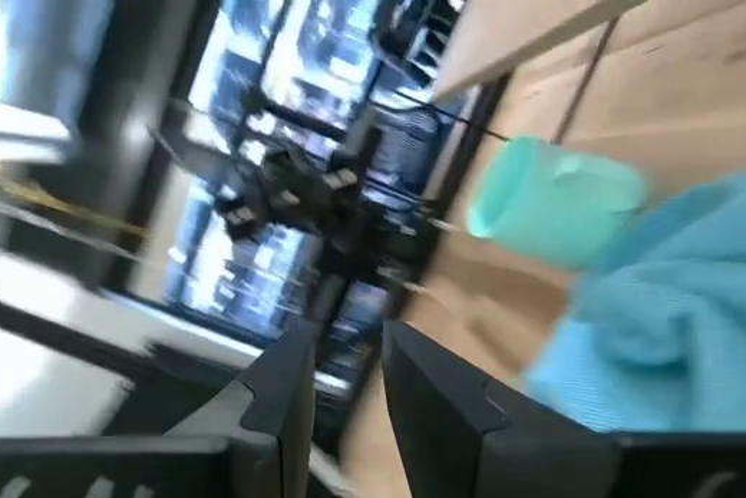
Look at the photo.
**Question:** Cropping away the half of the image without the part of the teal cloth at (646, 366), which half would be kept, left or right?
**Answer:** Right.

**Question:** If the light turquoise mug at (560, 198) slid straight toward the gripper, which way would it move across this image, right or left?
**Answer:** Left.

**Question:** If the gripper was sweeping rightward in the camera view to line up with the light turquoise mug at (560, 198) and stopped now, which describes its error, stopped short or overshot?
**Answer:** Stopped short.

